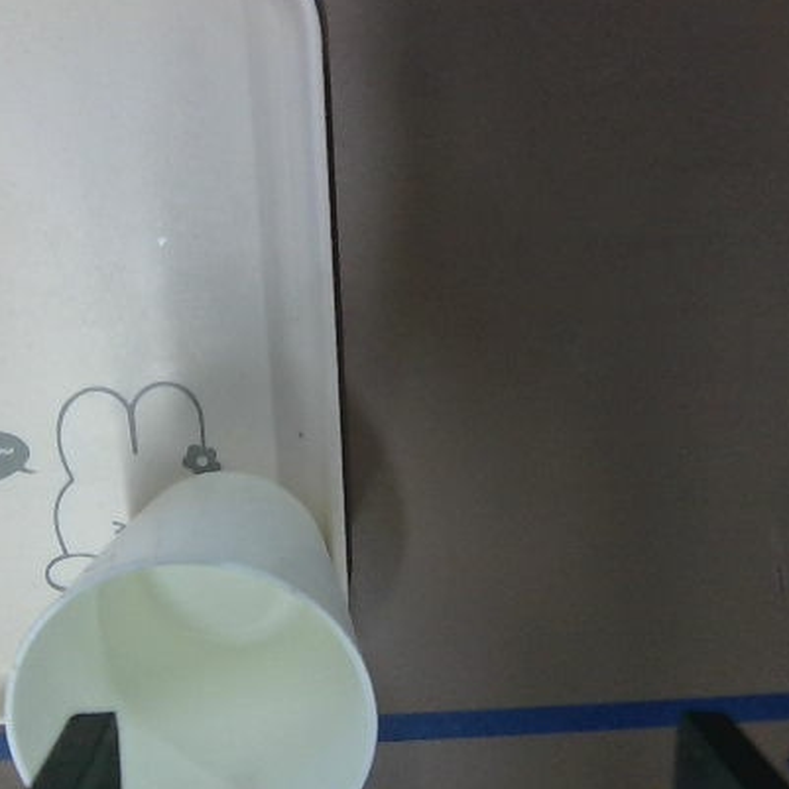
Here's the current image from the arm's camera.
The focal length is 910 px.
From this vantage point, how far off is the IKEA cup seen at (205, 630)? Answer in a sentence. It's about 280 millimetres away.
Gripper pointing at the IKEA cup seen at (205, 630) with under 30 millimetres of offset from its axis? No
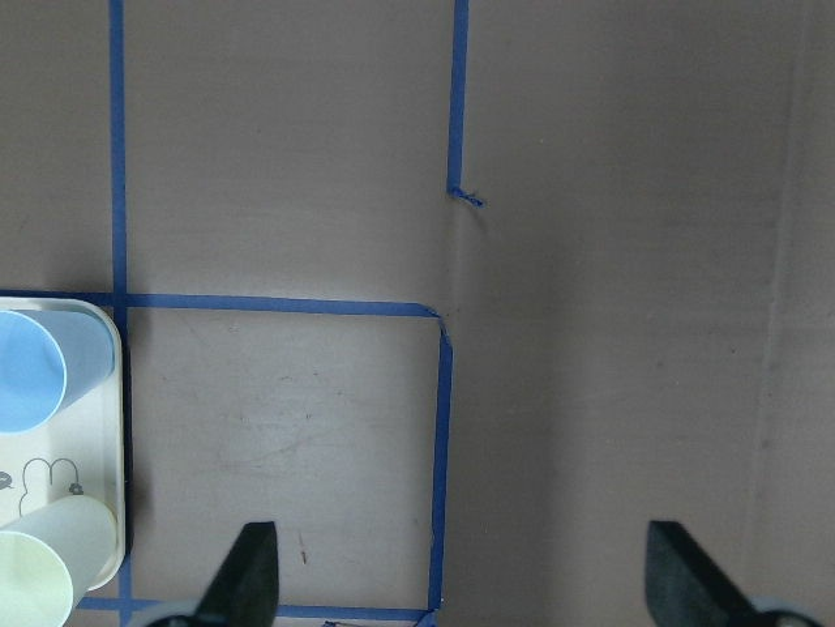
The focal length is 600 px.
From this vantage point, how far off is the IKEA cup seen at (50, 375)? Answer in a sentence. It's about 441 millimetres away.
